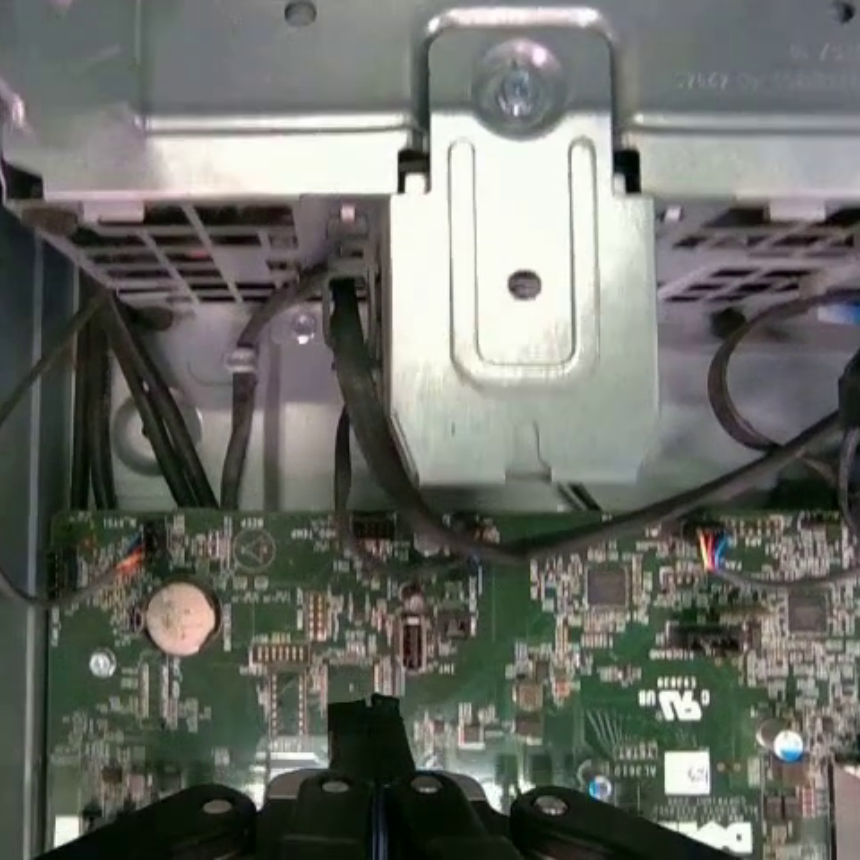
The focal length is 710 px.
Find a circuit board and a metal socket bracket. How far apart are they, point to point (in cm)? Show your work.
Circuit board: pixel (608, 670), depth ≈ 20.4 cm
Metal socket bracket: pixel (509, 380), depth ≈ 12.7 cm
Gap across the image ≈ 9.2 cm
Depth gap = 20.4 − 12.7 = 7.7 cm
Straight-line distance = √(gap across the image² + depth gap²) = √(9.2² + 7.7²) = 12.0 cm
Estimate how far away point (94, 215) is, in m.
0.138
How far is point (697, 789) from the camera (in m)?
0.202
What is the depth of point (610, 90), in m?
0.129
